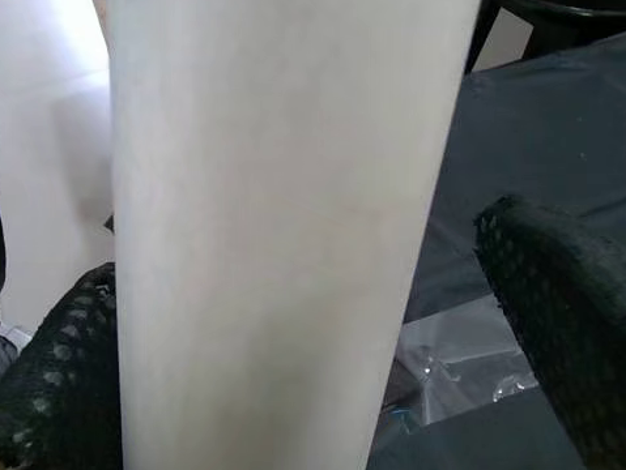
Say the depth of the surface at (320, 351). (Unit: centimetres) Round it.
6
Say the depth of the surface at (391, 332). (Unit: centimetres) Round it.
7
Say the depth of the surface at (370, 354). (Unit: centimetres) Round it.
7
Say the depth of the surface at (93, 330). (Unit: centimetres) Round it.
7
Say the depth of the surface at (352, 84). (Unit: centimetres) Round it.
5
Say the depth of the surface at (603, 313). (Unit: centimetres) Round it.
7
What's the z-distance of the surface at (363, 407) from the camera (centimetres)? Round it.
7
